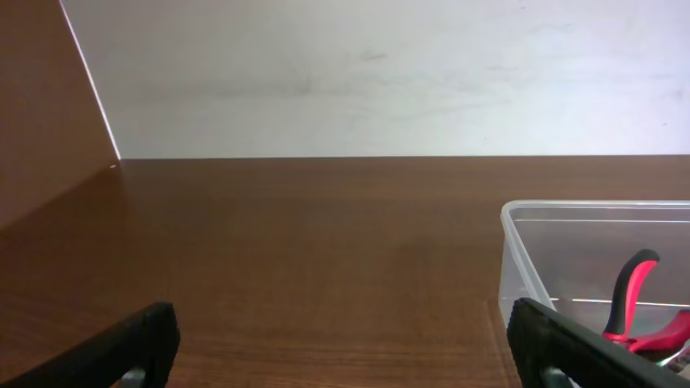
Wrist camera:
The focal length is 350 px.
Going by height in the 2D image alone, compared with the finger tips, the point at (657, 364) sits lower.
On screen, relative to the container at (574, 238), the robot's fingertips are lower.
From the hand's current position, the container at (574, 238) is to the right.
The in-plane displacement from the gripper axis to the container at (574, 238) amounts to 190 mm to the right and 88 mm down.
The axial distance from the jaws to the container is 174 mm.
